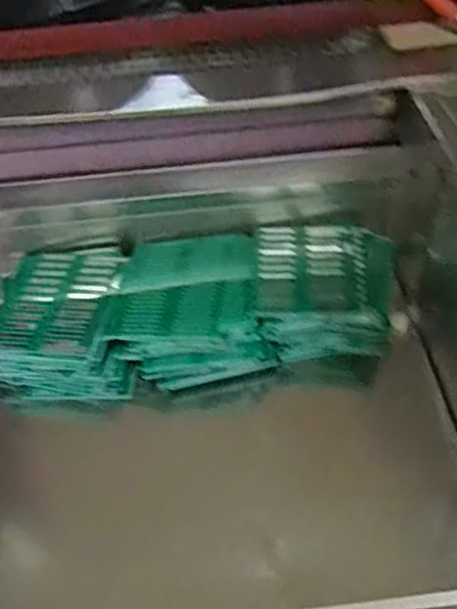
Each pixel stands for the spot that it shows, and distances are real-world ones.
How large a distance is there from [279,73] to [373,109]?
0.295 m

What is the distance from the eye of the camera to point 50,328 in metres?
0.900

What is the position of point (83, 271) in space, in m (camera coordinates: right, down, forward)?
(-0.222, -0.047, 0.966)

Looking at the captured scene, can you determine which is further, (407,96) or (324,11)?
(324,11)

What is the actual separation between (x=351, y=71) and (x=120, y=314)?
24.70 inches

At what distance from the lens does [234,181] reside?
3.333 feet

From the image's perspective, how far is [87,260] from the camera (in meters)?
0.992

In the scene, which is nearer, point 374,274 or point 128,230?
point 374,274

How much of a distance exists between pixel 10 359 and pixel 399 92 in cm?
66.3

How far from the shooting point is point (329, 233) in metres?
0.981

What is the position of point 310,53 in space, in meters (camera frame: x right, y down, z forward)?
(0.147, -0.436, 1.125)

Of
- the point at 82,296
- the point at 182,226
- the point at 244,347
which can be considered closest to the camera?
the point at 244,347

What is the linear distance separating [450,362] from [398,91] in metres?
0.388

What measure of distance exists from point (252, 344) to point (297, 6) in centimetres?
58.3

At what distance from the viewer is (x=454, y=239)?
73.8cm

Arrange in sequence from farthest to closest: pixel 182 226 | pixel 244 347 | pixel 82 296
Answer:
pixel 182 226 > pixel 82 296 > pixel 244 347

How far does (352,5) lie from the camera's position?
1.038 meters

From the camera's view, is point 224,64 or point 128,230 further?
point 224,64

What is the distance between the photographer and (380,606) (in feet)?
2.018

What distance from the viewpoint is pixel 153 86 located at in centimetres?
107.6

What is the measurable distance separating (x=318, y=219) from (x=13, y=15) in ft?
1.836

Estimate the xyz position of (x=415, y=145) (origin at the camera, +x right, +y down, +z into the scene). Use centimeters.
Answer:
(28.1, -23.5, 92.5)

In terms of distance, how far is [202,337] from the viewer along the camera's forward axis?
0.836 m
